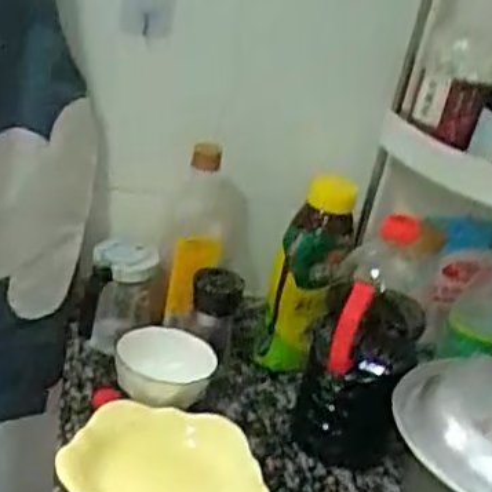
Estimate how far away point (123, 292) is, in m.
1.00
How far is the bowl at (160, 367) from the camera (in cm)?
96.9
